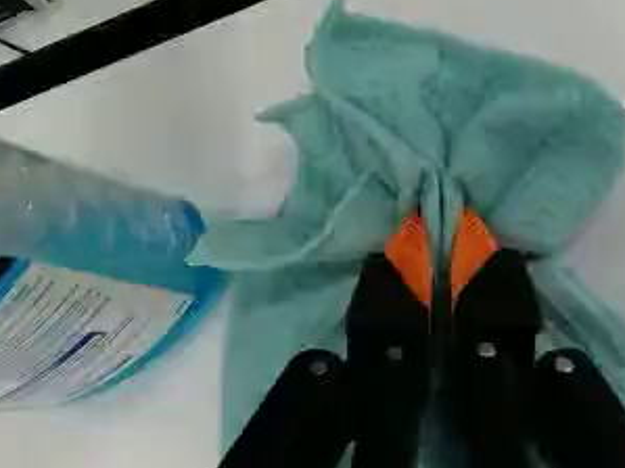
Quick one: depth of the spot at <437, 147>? 15.9 cm
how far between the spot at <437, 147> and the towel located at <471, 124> 1.4 cm
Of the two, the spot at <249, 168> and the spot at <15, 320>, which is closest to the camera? the spot at <15, 320>
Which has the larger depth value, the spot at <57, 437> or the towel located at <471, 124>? the spot at <57, 437>
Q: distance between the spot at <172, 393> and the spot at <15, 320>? 8.9 cm
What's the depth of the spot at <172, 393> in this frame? 24.8 cm
